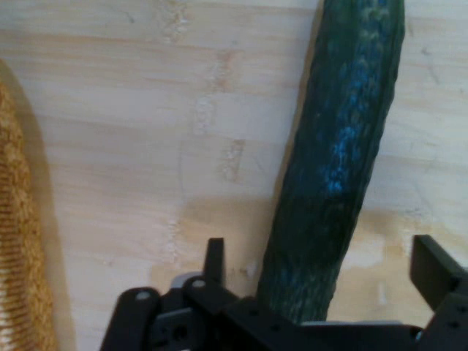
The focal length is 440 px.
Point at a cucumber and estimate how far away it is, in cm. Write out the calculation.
Pixel: (349, 91)
Opposite edges: (293, 148), (372, 166)
Size in the image = √((372 - 293)² + (166 - 148)²) = 81 px
True size ≈ 3.7 cm
Depth = focal length × true size / size in the image = 440 × 3.7 / 81 = 20.1 cm
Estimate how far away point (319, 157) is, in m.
0.199
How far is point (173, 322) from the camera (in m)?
0.120
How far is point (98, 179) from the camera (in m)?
0.252
